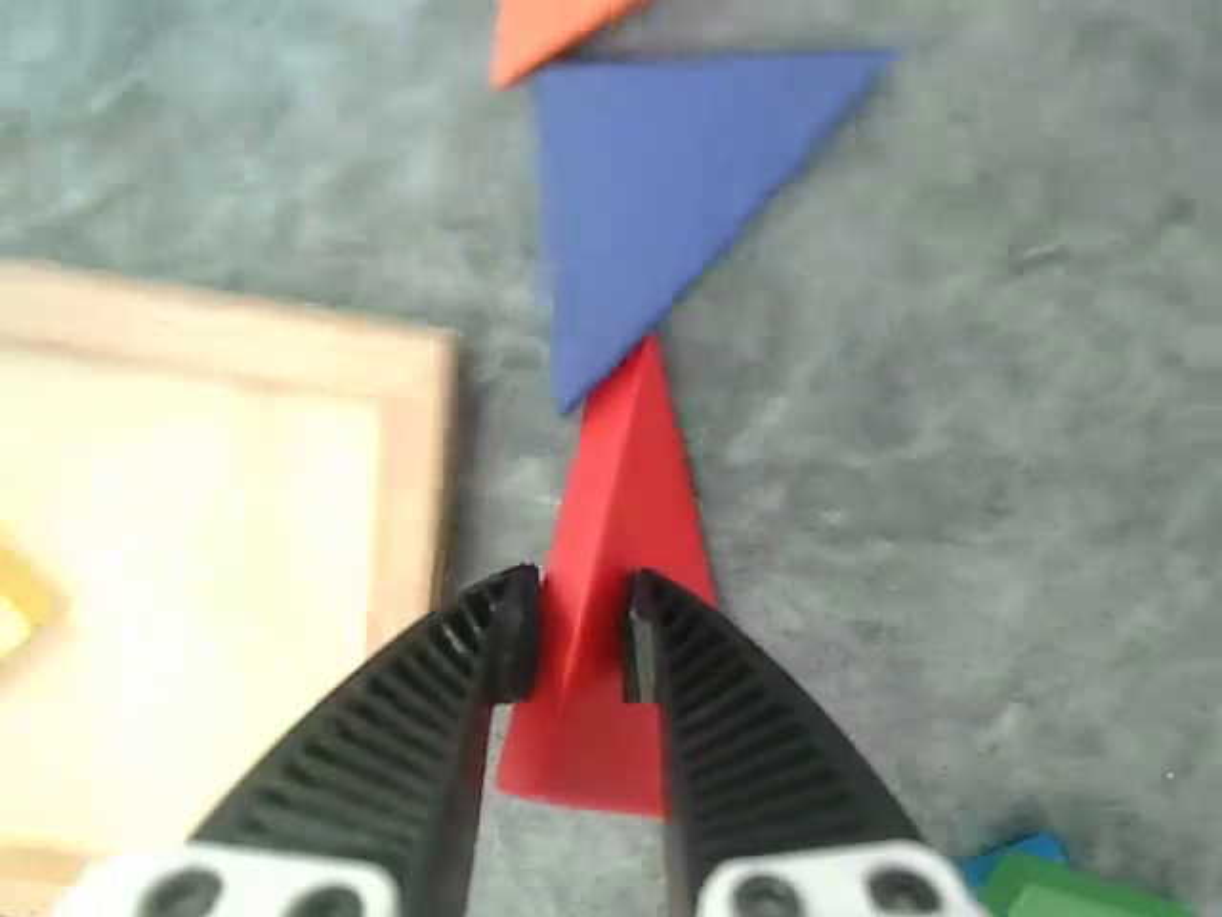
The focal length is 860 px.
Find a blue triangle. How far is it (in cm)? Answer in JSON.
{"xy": [659, 172], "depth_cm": 11.9}
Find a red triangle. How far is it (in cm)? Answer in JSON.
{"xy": [608, 497], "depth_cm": 12.0}
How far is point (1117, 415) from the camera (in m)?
0.133
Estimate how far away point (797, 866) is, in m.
0.075
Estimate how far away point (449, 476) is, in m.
0.134
